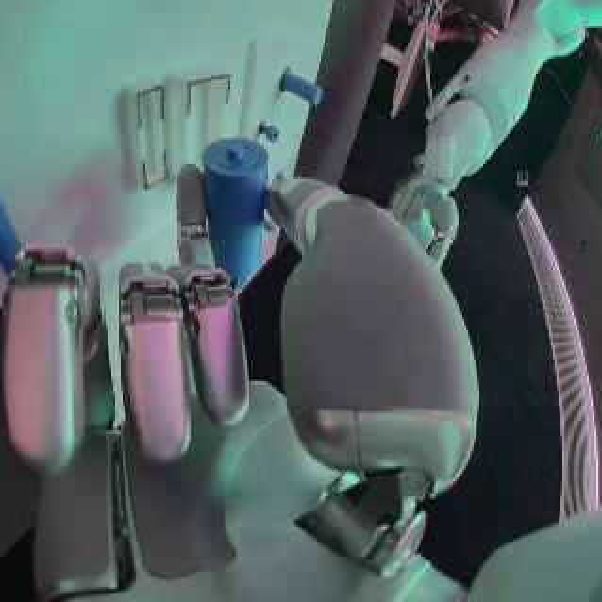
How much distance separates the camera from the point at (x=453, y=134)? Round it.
0.30 metres
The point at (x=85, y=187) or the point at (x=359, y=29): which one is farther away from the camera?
the point at (x=359, y=29)
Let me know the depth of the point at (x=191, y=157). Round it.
0.16 metres
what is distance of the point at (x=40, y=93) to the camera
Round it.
0.06 metres
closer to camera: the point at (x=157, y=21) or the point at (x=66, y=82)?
the point at (x=66, y=82)
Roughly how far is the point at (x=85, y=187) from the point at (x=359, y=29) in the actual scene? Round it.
0.48 metres
